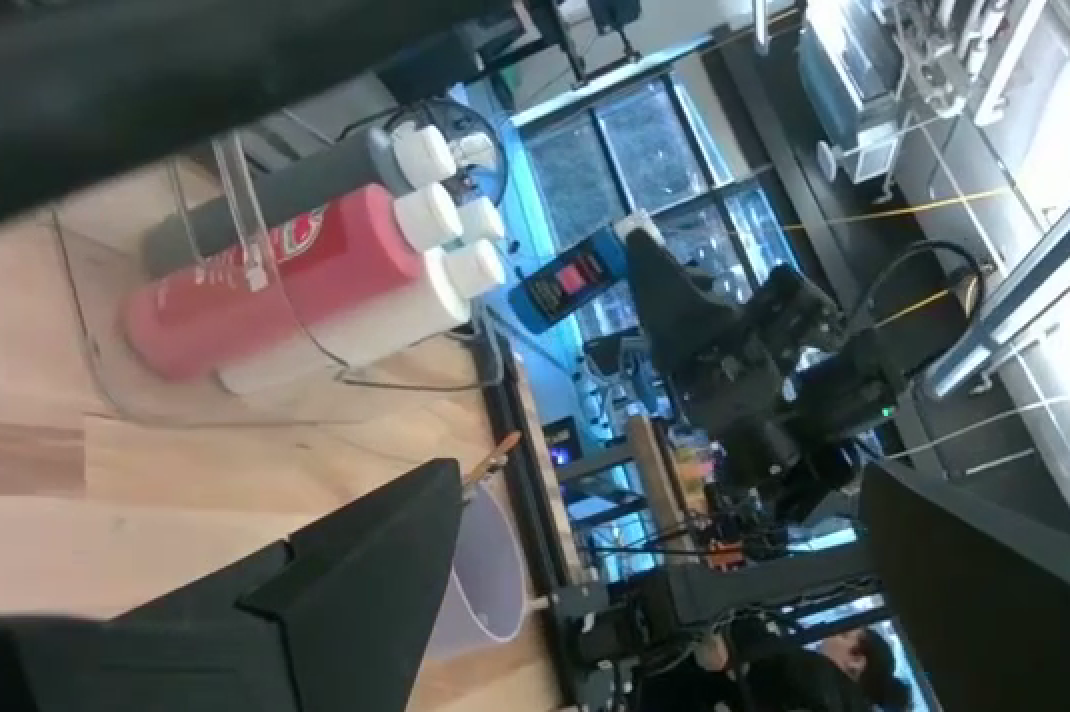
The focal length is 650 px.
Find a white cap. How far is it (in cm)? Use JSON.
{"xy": [427, 219], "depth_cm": 29.4}
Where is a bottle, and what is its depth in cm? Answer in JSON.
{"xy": [215, 313], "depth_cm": 30.1}
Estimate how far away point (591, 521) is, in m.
3.033
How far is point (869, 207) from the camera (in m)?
4.928
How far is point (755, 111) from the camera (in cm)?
505.9
